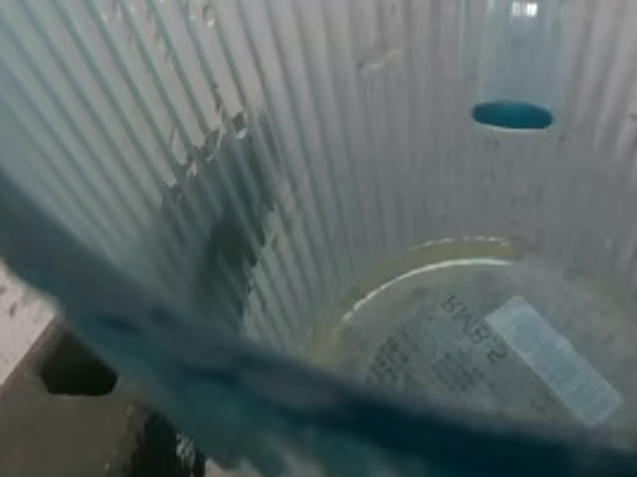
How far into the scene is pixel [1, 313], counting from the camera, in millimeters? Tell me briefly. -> I'd estimate 166 millimeters.
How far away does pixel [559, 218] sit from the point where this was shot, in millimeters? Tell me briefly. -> I'd say 154 millimeters.
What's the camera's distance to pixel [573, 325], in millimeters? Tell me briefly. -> It's roughly 149 millimeters from the lens.
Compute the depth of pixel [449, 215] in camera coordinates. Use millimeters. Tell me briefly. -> Roughly 158 millimeters.
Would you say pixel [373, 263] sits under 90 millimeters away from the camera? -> nope
